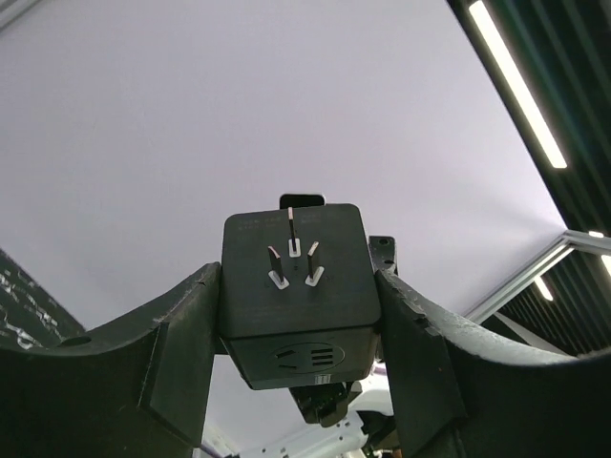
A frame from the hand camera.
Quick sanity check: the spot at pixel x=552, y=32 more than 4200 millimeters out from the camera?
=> no
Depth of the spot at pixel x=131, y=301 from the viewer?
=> 74.3 centimeters.
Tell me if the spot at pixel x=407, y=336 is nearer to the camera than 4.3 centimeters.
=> no
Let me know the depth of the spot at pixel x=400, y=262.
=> 83.7 centimeters.
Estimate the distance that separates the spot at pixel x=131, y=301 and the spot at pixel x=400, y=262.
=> I'd say 57.5 centimeters.
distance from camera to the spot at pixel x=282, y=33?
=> 69.8 centimeters, roughly.
